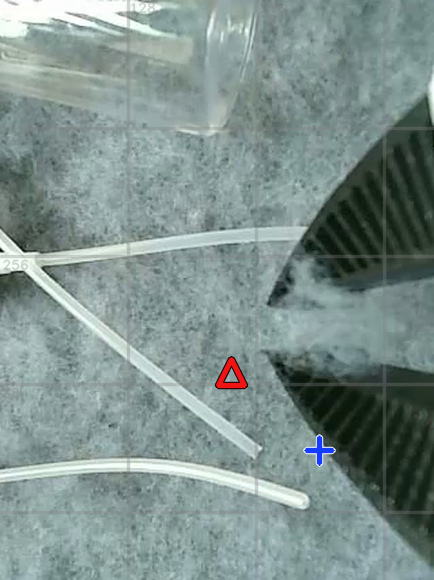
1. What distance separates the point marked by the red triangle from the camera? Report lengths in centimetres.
~14.9 cm
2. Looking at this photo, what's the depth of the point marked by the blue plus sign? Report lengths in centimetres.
~14.5 cm
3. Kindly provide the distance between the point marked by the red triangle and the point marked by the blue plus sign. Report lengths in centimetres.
~2.8 cm
